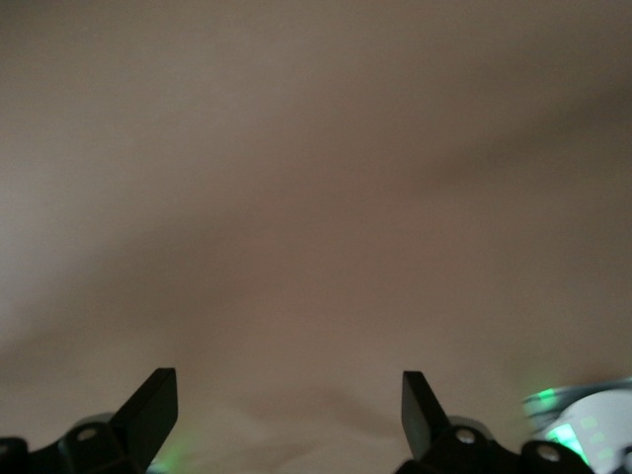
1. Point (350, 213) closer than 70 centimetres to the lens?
yep
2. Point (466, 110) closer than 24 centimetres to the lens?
nope
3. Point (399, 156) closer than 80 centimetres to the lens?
yep
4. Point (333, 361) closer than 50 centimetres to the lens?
nope
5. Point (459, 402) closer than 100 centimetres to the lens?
yep
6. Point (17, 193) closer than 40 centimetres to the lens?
nope
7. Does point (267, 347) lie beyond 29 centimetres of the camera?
yep
